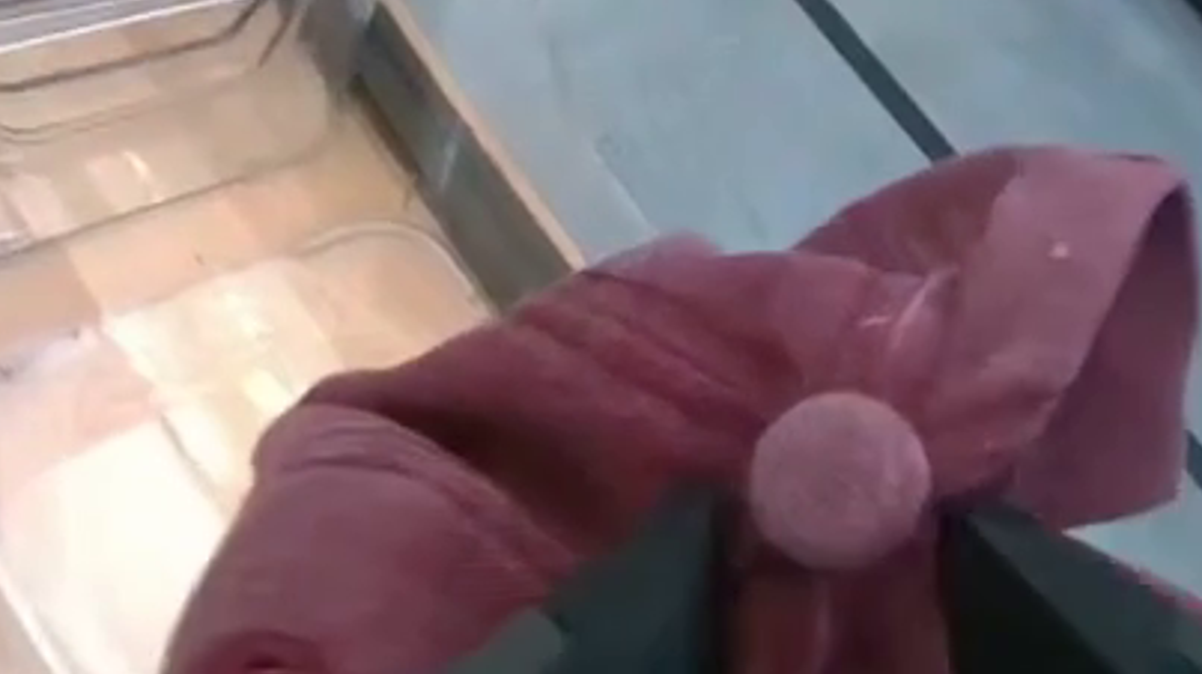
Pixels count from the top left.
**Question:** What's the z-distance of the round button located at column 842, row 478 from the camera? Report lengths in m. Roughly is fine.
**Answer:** 0.09

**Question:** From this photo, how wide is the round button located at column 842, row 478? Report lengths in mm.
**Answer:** 18

